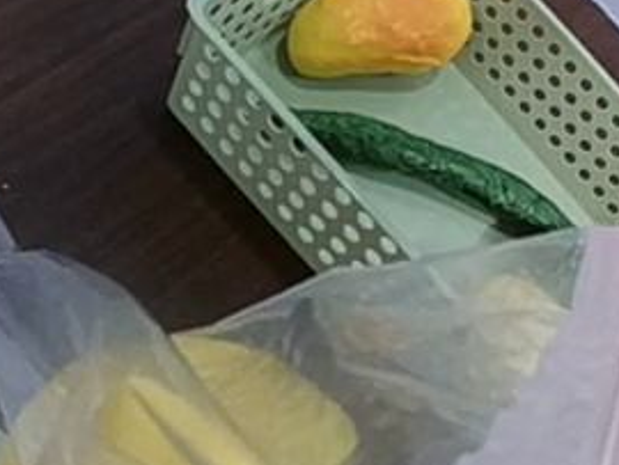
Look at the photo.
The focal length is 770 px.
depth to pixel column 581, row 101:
0.451 m
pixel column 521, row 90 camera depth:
0.473 m
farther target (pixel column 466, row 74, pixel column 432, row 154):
Pixel column 466, row 74
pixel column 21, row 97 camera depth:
0.375 m
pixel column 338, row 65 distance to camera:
0.432 m
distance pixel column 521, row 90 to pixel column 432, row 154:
0.092 m
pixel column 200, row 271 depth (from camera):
0.376 m
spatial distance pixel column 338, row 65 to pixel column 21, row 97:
0.176 m
